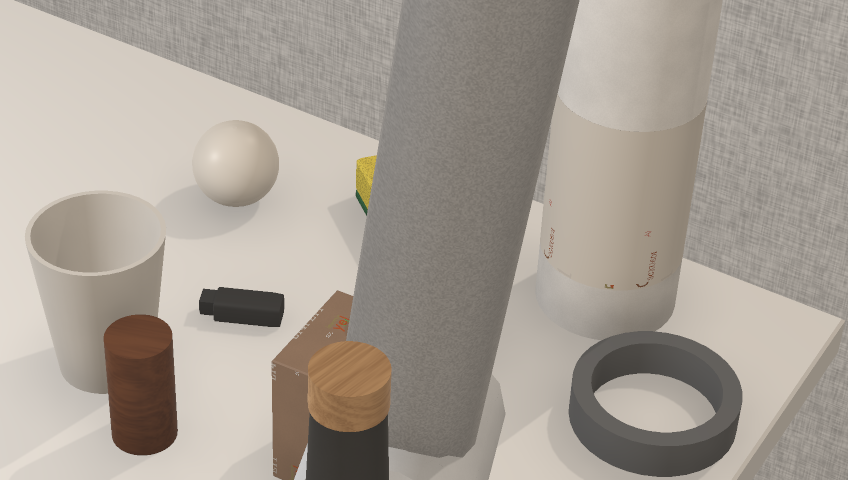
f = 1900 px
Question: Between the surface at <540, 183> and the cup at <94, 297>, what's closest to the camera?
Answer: The cup at <94, 297>.

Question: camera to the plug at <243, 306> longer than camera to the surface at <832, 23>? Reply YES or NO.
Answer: NO.

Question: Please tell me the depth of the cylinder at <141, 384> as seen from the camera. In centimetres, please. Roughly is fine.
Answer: About 103 cm.

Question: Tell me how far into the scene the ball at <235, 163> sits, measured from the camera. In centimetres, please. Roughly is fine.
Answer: About 121 cm.

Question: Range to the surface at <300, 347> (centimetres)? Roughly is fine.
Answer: About 101 cm.

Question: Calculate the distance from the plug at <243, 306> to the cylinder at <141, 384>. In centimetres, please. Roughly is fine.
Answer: About 13 cm.

